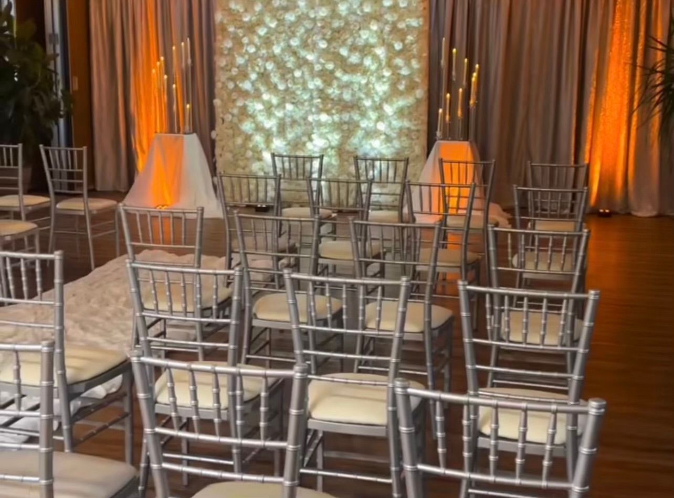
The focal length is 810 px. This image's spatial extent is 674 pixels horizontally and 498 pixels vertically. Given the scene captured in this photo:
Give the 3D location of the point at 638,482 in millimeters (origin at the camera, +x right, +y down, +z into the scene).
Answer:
(1020, 792, 2740)

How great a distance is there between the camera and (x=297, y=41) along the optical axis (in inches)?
340

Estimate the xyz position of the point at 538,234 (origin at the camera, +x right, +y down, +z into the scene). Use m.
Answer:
(0.79, -0.06, 3.17)

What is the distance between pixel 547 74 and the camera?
880cm

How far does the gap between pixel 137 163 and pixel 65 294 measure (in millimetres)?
4928

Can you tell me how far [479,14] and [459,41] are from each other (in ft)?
1.17

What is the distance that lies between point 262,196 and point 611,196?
3.81 m

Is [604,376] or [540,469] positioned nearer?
[540,469]

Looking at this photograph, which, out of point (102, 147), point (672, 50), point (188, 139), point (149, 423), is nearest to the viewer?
point (149, 423)

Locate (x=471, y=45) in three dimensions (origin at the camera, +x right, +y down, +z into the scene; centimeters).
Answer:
(147, -223, 886)

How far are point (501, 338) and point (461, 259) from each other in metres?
1.37

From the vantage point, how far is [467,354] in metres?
2.32

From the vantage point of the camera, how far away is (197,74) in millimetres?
9500

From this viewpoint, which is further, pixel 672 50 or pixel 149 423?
pixel 672 50

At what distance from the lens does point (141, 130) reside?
9812 millimetres

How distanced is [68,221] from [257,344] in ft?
13.8

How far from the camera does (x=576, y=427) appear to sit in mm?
2000

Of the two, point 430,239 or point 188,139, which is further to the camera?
point 188,139

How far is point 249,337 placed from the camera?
11.4 ft

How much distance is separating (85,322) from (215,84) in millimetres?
5023

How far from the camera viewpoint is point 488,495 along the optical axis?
2131 mm

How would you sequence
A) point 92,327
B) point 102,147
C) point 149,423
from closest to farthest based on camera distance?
point 149,423 → point 92,327 → point 102,147

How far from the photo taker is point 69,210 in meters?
5.83
